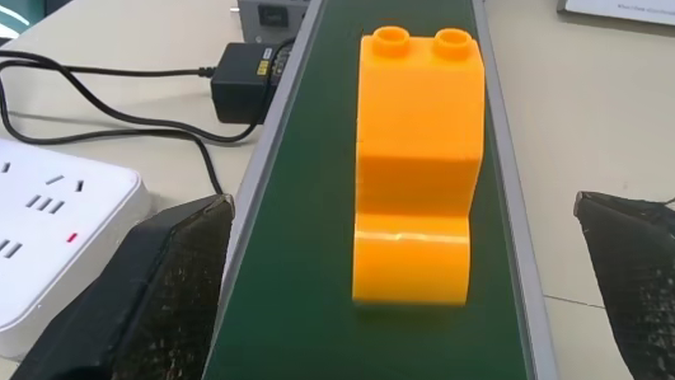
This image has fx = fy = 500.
Q: Slicing the image top to bottom at a point between the yellow-orange block seen at x=421, y=85 and the power strip, would the power strip be in the right or left half?
A: Left
Q: Nudge the power strip a little leftward in the picture: are the yellow-orange block seen at x=421, y=85 and the power strip then further apart or closer together?
A: Further apart
Q: If this photo were turned upside down, which would then appear higher in it: the yellow-orange block seen at x=421, y=85 or the power strip?
A: The power strip
